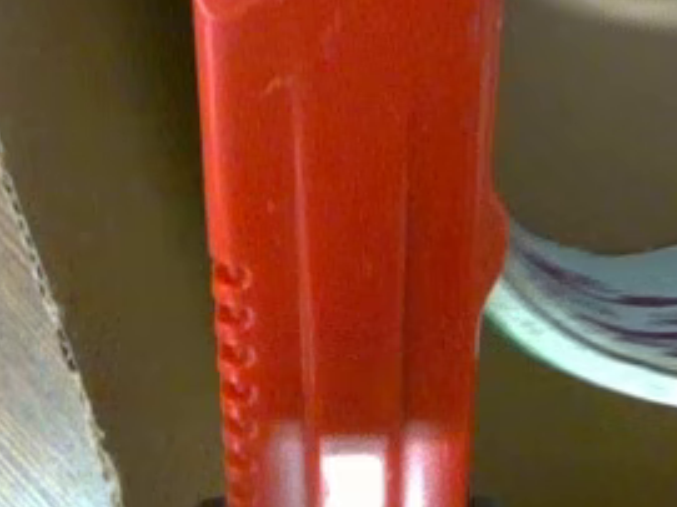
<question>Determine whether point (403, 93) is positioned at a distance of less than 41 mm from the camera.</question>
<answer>Nope</answer>
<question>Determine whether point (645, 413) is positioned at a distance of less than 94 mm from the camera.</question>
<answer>Nope</answer>
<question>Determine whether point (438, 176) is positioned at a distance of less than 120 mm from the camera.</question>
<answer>Yep</answer>
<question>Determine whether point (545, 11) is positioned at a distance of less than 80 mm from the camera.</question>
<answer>Nope</answer>
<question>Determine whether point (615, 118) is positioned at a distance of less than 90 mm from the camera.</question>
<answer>Nope</answer>
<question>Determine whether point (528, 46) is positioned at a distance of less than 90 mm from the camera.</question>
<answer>Nope</answer>
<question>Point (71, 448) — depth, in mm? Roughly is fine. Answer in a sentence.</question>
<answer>Along the camera's viewing axis, point (71, 448) is 216 mm out.</answer>
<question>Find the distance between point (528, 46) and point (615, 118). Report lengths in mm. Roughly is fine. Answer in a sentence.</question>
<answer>The 3D distance between point (528, 46) and point (615, 118) comes to 25 mm.</answer>
